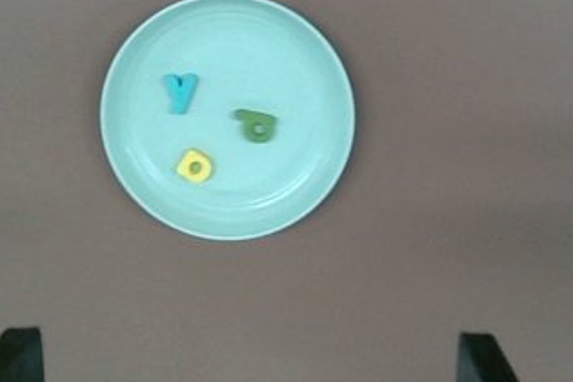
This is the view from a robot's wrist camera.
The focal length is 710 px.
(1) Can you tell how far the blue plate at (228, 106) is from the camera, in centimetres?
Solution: ~57.2 cm
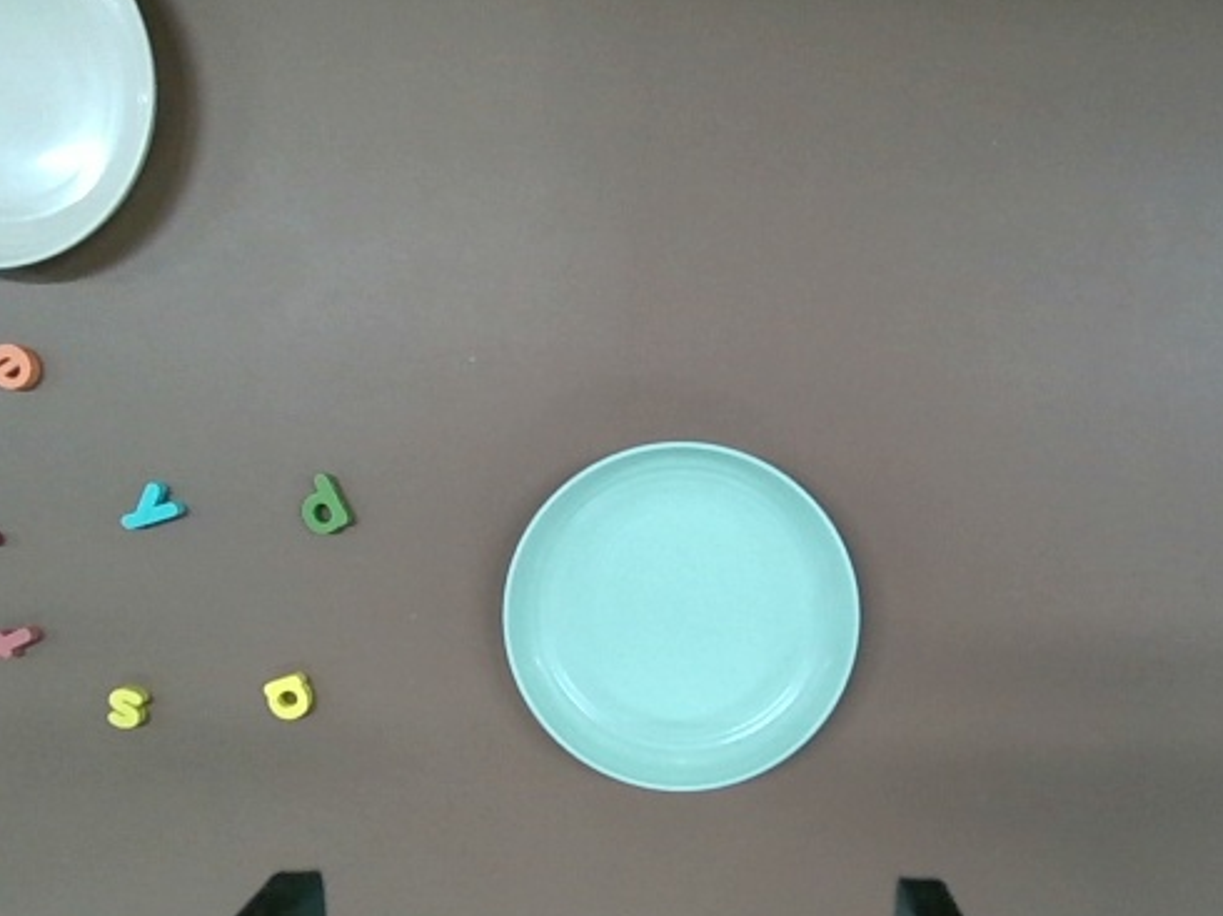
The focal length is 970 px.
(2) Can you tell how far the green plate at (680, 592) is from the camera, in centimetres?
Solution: ~55.7 cm
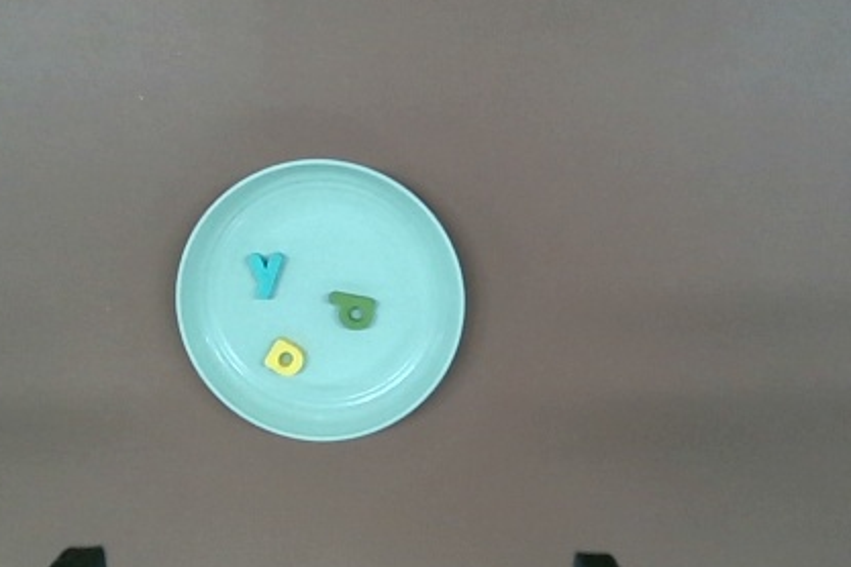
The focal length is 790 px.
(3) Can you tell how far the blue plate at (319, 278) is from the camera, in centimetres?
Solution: ~56.1 cm
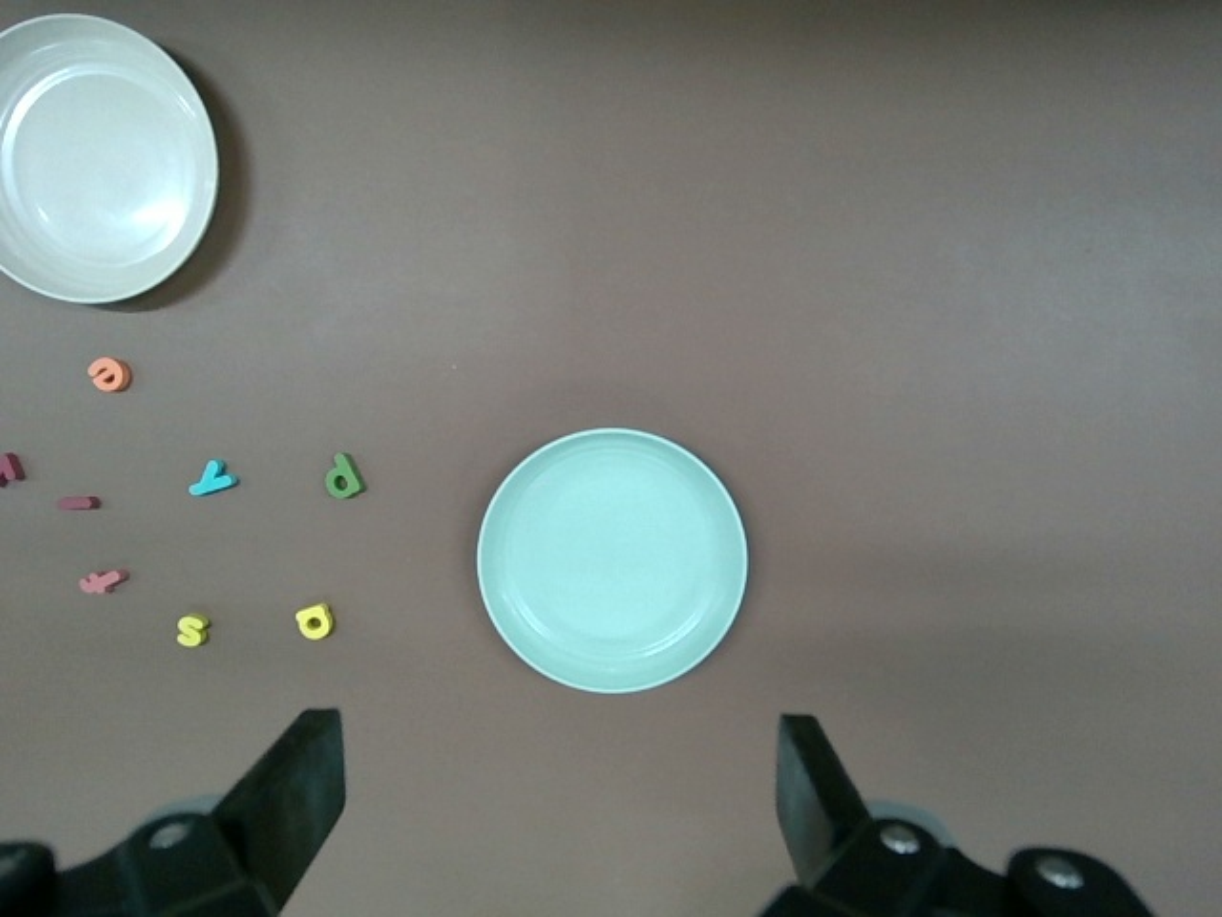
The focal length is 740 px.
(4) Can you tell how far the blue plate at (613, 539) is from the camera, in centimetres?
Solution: ~56.2 cm
